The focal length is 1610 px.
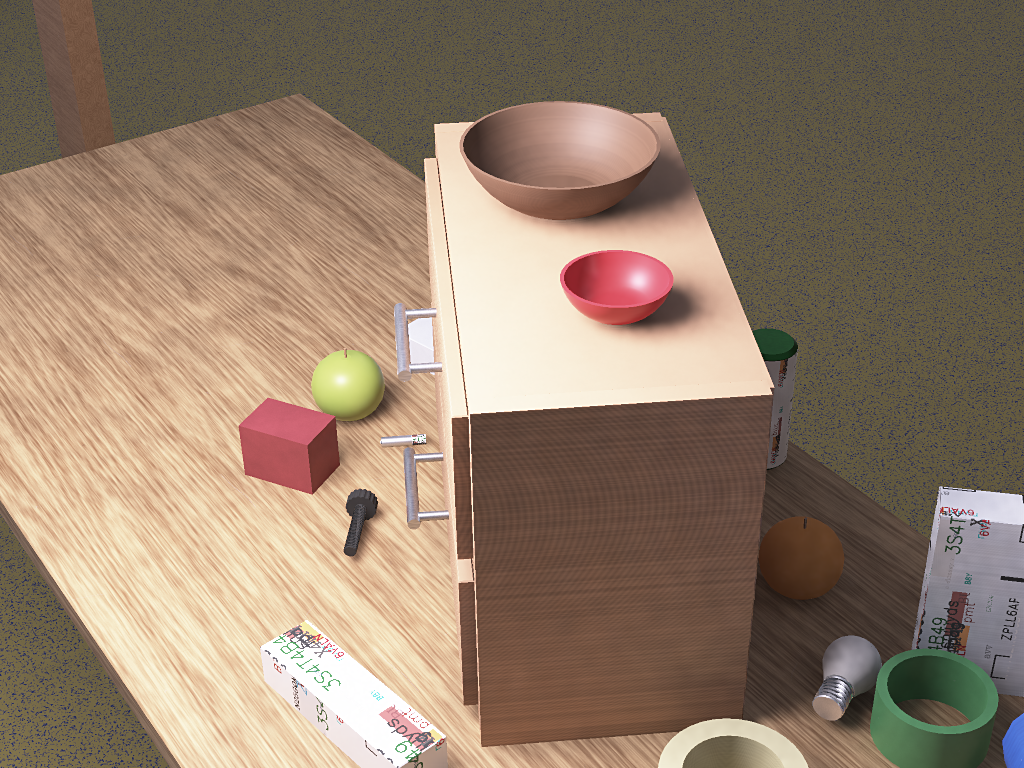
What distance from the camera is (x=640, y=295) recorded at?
47.06 inches

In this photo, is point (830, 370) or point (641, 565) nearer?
point (641, 565)

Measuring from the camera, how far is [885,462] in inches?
121.56

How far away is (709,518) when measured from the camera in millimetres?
1152

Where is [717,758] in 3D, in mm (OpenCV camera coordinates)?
(156, 284, 1217)

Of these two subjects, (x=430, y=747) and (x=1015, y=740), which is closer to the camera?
(x=1015, y=740)

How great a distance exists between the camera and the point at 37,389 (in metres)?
1.683

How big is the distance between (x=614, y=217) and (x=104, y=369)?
668mm

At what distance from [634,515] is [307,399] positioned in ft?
1.976

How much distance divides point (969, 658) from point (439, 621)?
43.9 centimetres

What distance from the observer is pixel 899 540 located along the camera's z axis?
4.797ft

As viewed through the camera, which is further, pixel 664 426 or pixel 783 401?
pixel 783 401

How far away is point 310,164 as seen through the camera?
2108mm

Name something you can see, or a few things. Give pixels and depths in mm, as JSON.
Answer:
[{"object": "bulb", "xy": [846, 675], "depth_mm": 1269}, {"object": "battery", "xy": [403, 440], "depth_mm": 1585}]

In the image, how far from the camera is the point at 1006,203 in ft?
12.954

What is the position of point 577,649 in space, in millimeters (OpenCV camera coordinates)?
(49, 200, 1212)

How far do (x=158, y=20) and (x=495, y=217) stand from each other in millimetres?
3993

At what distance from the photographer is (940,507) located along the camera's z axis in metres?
1.223
